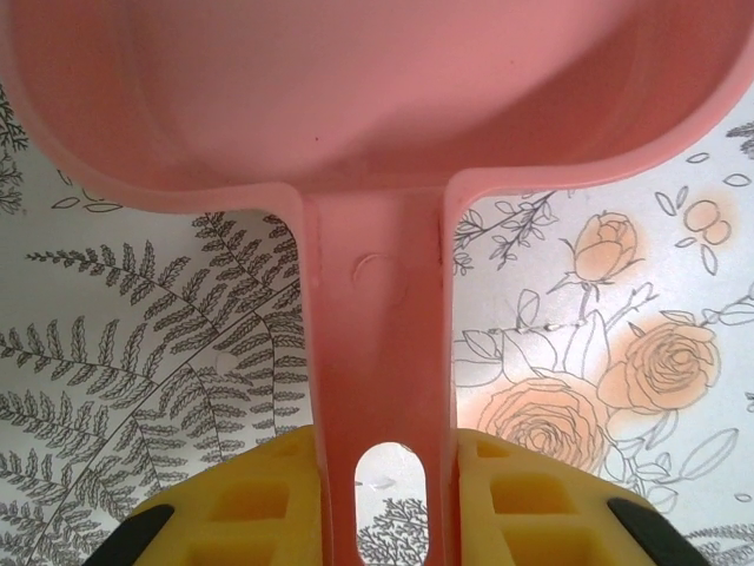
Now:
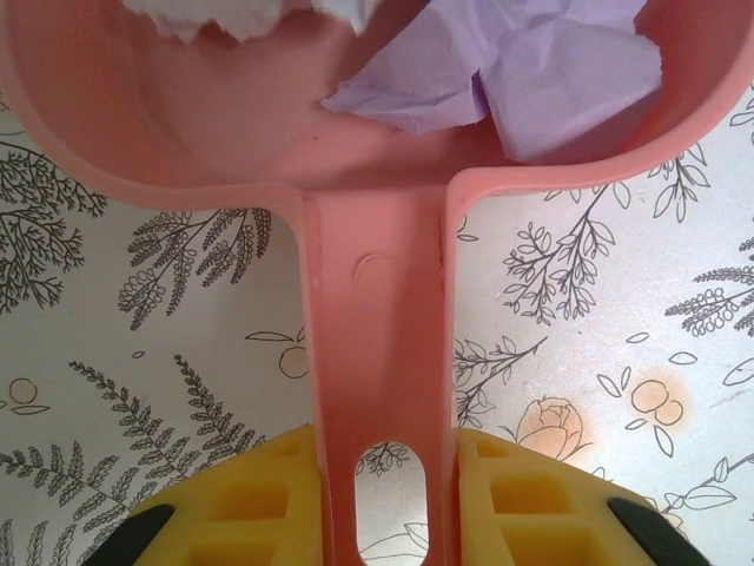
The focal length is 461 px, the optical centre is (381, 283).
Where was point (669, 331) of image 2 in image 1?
[728, 153]
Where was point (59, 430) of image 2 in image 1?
[131, 230]
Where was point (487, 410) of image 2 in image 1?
[550, 223]
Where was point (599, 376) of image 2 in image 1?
[657, 194]
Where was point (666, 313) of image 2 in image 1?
[727, 134]
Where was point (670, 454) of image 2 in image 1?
[713, 272]
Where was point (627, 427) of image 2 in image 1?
[677, 245]
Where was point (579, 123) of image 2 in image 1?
out of view
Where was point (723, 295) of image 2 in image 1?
out of view
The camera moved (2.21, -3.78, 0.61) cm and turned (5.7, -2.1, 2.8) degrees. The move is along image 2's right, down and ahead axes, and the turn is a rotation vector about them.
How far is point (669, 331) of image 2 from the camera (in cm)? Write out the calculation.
Match in image 1: (728, 153)
Lens distortion: small
Without the rotation = (728, 153) rotated by (-5.7, 2.1, -2.8) degrees = (740, 181)
Shift in y = 181 - 331 = -150 px
Pixels from centre = 181 - 283 = -102 px
Depth = (focal length * move down - pixels from centre * move ahead) / shift = (461 * (-3.78) - (-102) * 0.61) / (-150) = (-1742.58 - (-62.22)) / (-150) = -1680.36 / (-150) = 11.2 cm
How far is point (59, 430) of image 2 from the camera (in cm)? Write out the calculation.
Match in image 1: (131, 230)
Lens distortion: small
Without the rotation = (131, 230) rotated by (-5.7, 2.1, -2.8) degrees = (153, 288)
Shift in y = 288 - 430 = -142 px
Pixels from centre = 288 - 283 = 5 px
Depth = (focal length * move down - pixels from centre * move ahead) / shift = (461 * (-3.78) - 5 * 0.61) / (-142) = (-1742.58 - 3.05) / (-142) = -1745.63 / (-142) = 12.3 cm
